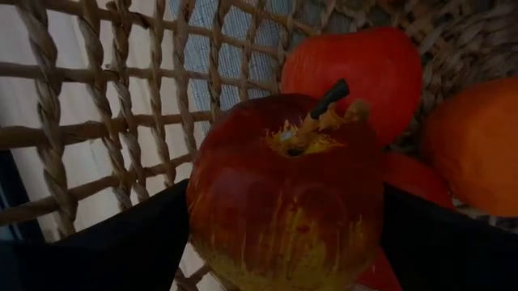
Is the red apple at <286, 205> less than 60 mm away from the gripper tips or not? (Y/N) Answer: Y
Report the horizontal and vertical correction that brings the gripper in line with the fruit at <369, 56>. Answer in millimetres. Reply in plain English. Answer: You point straight at the fruit at <369, 56> after moving 43 mm to the right and 54 mm up.
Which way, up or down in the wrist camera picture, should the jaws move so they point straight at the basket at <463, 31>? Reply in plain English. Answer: Seen from the hand camera, aiming at the basket at <463, 31> calls for a shift up.
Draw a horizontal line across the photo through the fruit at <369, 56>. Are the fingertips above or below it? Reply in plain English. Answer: The fingertips appear below the fruit at <369, 56> in the photo.
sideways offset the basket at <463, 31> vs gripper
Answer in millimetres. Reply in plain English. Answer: The sideways correction needed to align the end effector with the basket at <463, 31> is 116 mm to the right.
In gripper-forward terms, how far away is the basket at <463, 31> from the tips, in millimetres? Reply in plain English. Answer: The along-axis distance from the fingertips to the basket at <463, 31> works out to 81 mm.
